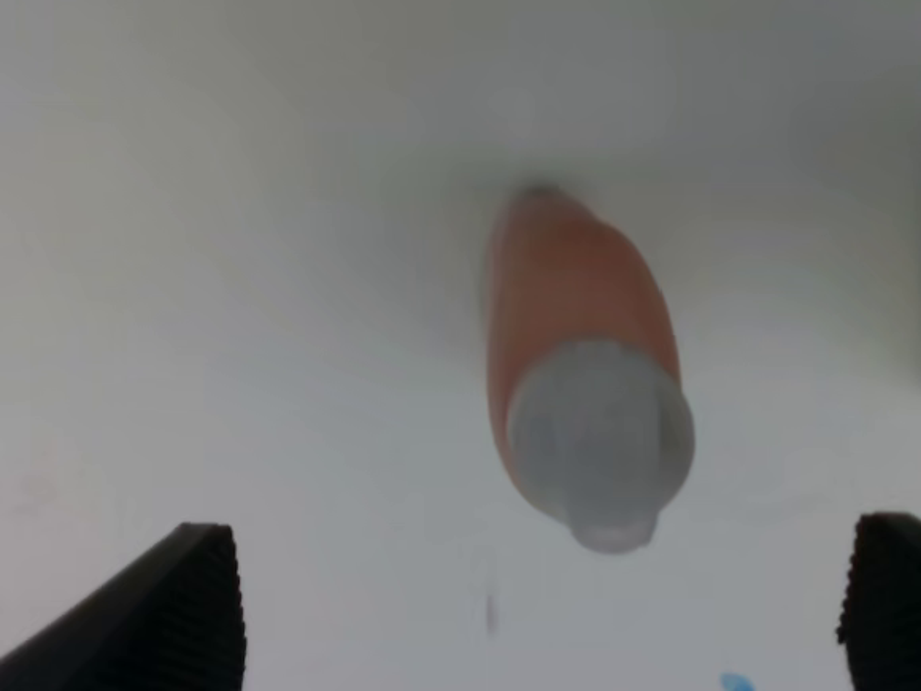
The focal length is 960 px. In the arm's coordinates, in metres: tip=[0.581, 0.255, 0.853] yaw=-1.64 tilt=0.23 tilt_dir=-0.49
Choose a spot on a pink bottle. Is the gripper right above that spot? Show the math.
Pink bottle: at (580, 350)
Spot straight below the gripper: (537, 527)
Error right in the picture ≈ 0.006 m
Error up in the picture ≈ 0.023 m
Picture right, in the arm's axes = (cos(yaw), sin(yaw)) = (cos(-1.64), sin(-1.64)) = (-0.069, -0.998)
Picture up, in the arm's axes = (-sin(yaw), cos(yaw)) = (0.998, -0.069)
Move = error right × picture right + error up × picture up = 0.006 × (-0.069, -0.998) + 0.023 × (0.998, -0.069) = (0.023, -0.008) m
Goal = tip + move = (0.581, 0.255) + (0.023, -0.008) = (0.604, 0.247) m
Distance to move = √(0.023² + (-0.008)²) = 0.024 m
Lined up (within 0.02 m)? 0.024 ≥ 0.02, so no
